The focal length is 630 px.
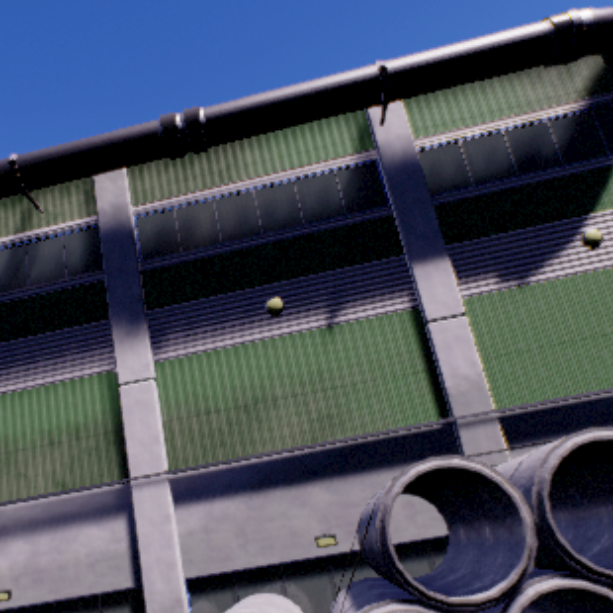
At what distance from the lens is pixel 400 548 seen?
48.5 feet

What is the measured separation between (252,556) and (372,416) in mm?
4486

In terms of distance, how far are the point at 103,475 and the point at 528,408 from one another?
10.5 meters

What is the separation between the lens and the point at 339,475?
50.1ft

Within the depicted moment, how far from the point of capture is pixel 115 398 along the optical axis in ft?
52.5

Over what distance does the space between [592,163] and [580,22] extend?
337 cm

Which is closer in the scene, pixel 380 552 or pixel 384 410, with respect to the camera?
pixel 380 552

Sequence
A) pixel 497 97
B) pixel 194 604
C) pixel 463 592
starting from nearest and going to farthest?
pixel 463 592 < pixel 194 604 < pixel 497 97

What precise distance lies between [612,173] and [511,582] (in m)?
12.7

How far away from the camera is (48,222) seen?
706 inches

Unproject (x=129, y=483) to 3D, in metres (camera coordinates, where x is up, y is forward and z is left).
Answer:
(-4.51, 15.22, 4.52)

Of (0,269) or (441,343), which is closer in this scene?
(441,343)

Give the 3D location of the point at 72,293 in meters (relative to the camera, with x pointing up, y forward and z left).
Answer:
(0.34, 17.12, 6.64)

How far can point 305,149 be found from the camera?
60.7ft

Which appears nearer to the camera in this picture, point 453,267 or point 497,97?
point 453,267

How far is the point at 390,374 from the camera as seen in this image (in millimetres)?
16130

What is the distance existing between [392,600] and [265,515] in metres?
6.87

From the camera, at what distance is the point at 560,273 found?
17.0 metres

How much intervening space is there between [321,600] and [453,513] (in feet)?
13.4

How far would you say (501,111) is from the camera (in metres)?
18.7

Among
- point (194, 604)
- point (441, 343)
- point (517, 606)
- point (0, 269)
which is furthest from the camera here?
point (0, 269)

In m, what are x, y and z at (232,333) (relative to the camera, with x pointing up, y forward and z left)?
(-0.76, 16.61, 2.04)

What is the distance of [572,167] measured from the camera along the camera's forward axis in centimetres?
1800
